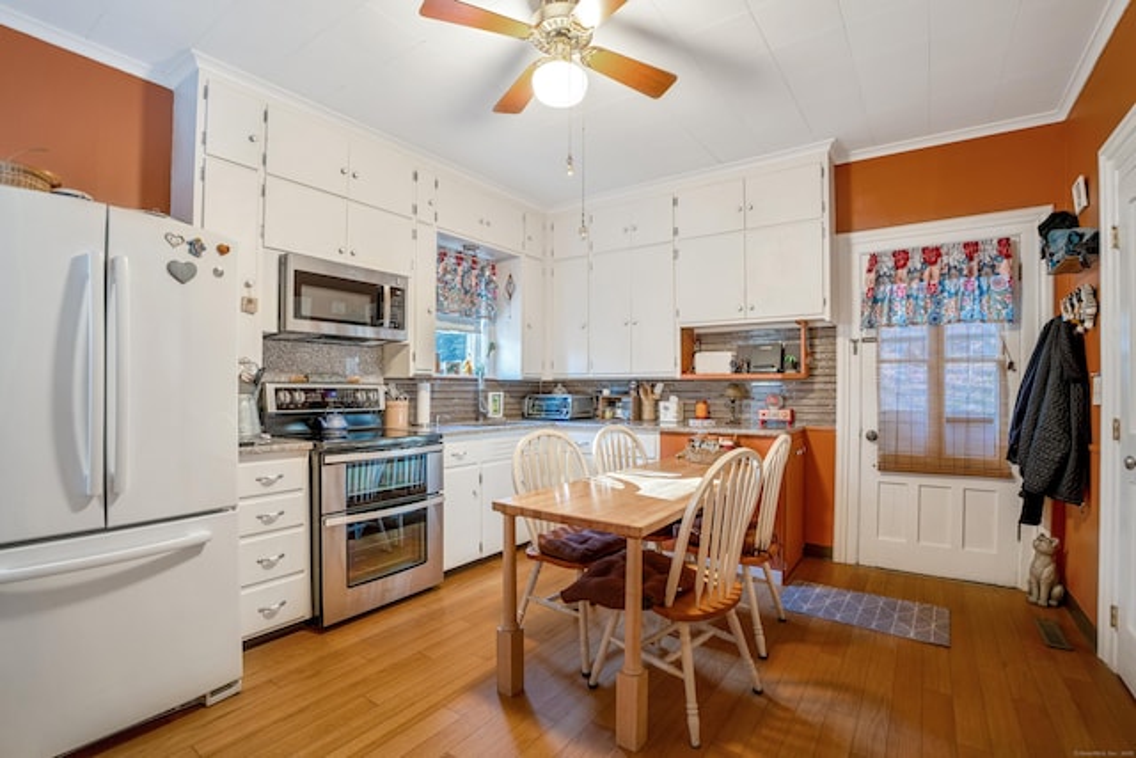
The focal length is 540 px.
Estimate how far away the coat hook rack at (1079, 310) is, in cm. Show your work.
Opposite edges: (1084, 283), (1084, 331)
True size ≈ 22.3 cm
Size in pixels = 331 − 283 = 48 px
Distance from the camera = focal length × true size / size in pixels = 540 × 22.3 / 48 = 250.9 cm
